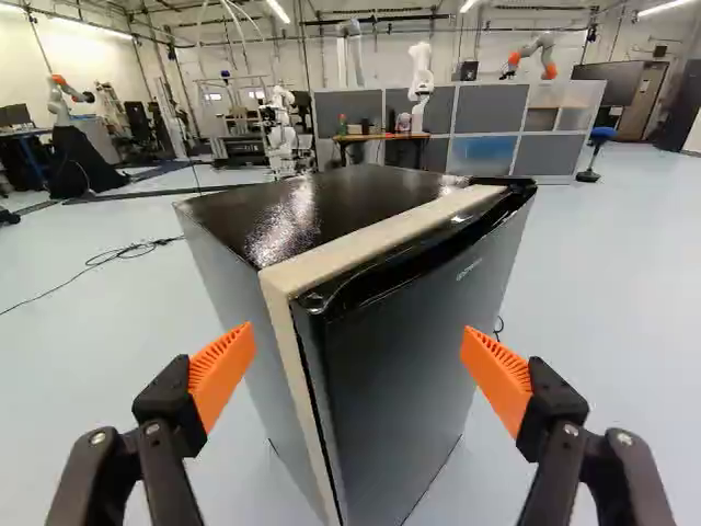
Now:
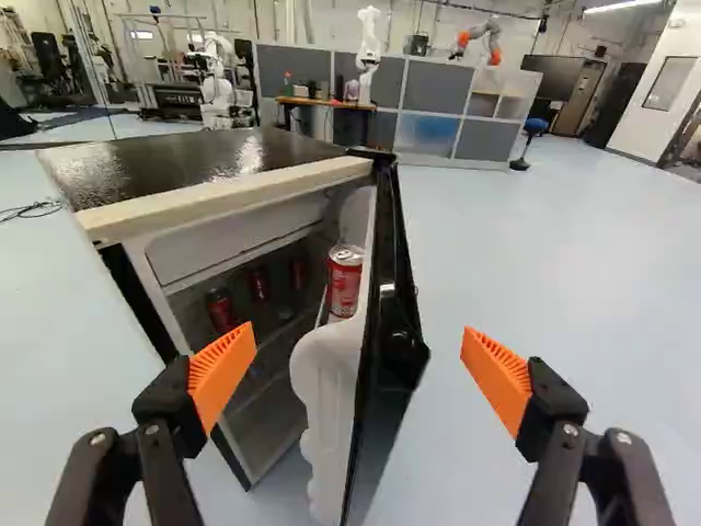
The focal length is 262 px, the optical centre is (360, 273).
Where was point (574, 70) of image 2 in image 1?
[633, 74]
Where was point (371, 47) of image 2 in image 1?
[424, 79]
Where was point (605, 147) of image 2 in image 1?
[680, 150]
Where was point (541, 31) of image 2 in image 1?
[590, 40]
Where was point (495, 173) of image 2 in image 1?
[561, 187]
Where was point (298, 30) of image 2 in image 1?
[349, 75]
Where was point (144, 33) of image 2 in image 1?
[214, 95]
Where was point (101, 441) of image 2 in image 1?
on the gripper
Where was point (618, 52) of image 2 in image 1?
[680, 49]
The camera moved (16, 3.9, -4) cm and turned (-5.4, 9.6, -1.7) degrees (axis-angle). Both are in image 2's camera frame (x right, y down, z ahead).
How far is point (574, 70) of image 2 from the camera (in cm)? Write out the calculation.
In image 1: (633, 74)
Lens distortion: too large to triangulate
Depth: about 631.3 cm
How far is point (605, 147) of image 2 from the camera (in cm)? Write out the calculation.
In image 1: (680, 150)
Lens distortion: too large to triangulate
Depth: about 654.7 cm
